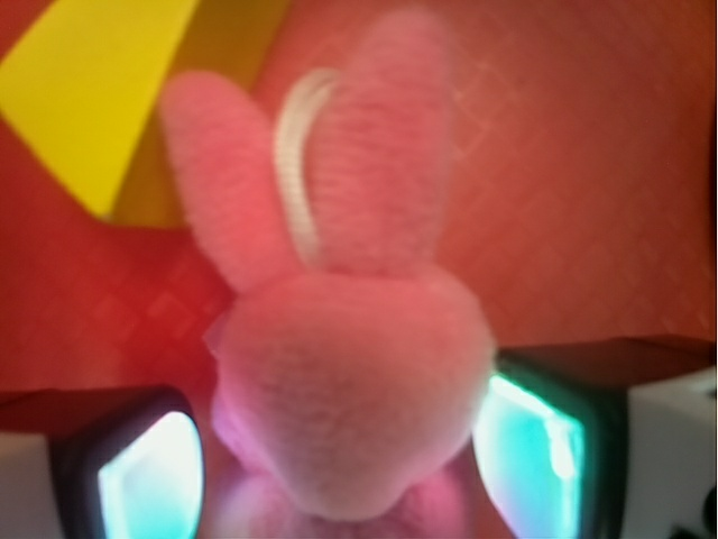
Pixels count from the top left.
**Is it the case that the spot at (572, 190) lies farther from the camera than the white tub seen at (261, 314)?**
white tub not found

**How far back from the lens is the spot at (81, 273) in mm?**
71 millimeters

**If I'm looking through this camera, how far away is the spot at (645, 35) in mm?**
72 millimeters

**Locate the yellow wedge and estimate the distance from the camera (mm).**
(90, 89), 42 millimeters

